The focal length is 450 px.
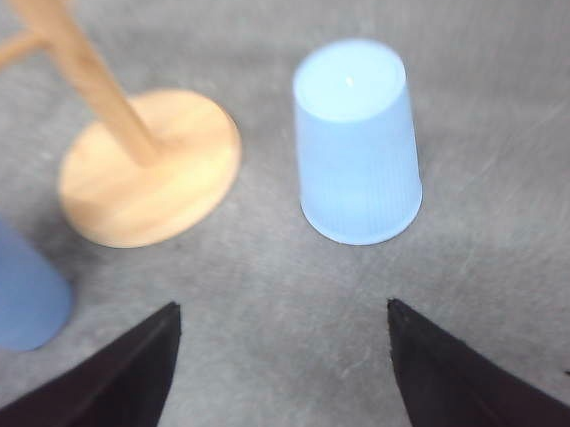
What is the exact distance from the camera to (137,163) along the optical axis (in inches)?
13.89

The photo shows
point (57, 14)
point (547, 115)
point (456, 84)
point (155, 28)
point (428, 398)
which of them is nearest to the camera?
point (428, 398)

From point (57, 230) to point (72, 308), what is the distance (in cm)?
7.3

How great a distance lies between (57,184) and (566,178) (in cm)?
38.5

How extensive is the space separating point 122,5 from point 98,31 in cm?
4.5

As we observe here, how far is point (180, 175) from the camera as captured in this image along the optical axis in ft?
1.133

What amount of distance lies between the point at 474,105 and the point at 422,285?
0.151 m

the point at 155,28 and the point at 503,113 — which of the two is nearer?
the point at 503,113

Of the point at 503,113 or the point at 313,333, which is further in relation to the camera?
the point at 503,113

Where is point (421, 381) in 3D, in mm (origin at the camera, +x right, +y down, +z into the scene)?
(30, 37, 100)

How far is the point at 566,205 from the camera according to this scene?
0.285 meters

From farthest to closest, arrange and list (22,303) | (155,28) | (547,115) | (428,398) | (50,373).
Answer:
1. (155,28)
2. (547,115)
3. (50,373)
4. (22,303)
5. (428,398)

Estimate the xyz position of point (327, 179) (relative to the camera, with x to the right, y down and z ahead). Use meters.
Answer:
(0.024, -0.019, 0.256)

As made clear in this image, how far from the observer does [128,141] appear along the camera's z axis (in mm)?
330

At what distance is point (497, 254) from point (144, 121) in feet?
0.944

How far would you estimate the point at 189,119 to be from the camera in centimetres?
37.3

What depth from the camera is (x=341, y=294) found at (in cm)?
28.5

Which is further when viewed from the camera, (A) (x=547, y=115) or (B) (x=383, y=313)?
(A) (x=547, y=115)

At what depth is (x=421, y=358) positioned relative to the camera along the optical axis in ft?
0.326

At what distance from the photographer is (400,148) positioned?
24.6 cm

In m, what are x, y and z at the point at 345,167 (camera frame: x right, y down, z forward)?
(0.032, -0.025, 0.242)

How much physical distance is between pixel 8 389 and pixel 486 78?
1.327 ft

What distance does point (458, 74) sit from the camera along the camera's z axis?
358 millimetres
